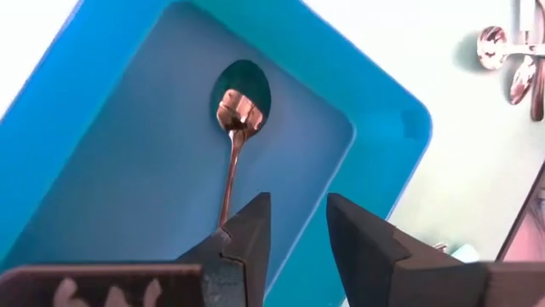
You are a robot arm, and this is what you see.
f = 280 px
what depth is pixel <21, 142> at ~12.0 centimetres
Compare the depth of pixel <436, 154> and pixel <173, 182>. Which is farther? pixel <436, 154>
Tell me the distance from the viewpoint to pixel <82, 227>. ~17.6 centimetres
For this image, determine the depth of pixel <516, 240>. ~30.7 centimetres
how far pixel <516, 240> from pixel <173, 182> ~36.9 centimetres
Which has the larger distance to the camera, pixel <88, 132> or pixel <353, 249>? pixel <88, 132>
